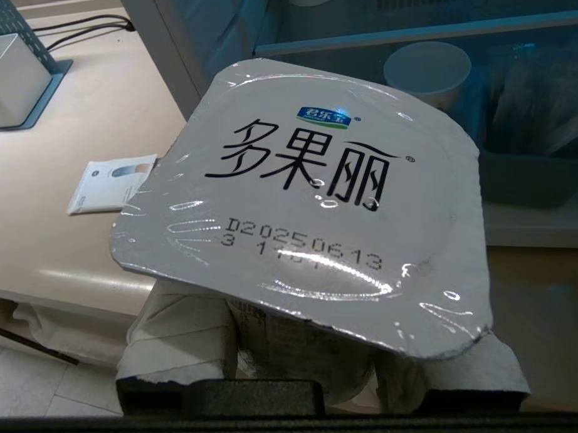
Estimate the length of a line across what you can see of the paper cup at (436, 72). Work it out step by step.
Actual size ≈ 7.3 cm
Edge pixels: (393, 52), (463, 85)
Size in the image = sqrt((463 - 393)^2 + (85 - 52)^2) = 77 px
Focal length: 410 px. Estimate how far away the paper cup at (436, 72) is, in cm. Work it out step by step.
Depth = focal length * actual size / size in the image = 410 * 7.3 / 77 = 38.9 cm
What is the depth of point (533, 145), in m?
0.320
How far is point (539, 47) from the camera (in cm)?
30.7
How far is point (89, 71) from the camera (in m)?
0.818
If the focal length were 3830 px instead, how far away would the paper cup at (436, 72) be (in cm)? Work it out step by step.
Depth = focal length * actual size / size in the image = 3830 * 7.3 / 77 = 363.1 cm
